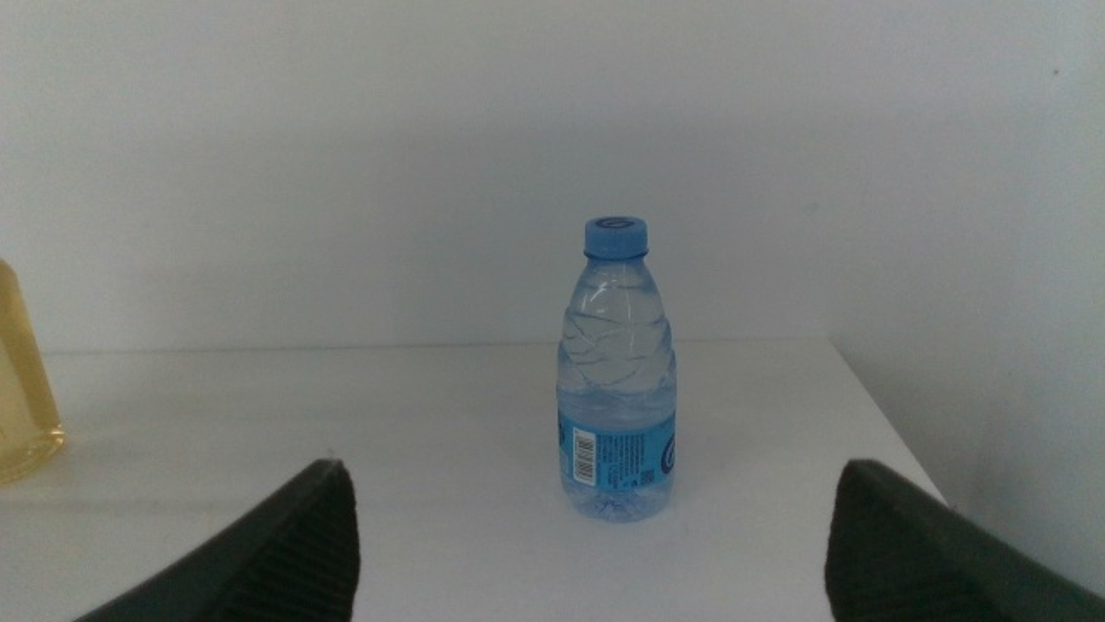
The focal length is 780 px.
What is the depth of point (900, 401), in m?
0.653
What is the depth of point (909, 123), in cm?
56.4
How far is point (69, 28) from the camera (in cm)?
55.5
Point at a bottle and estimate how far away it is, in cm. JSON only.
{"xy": [615, 356], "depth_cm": 39.3}
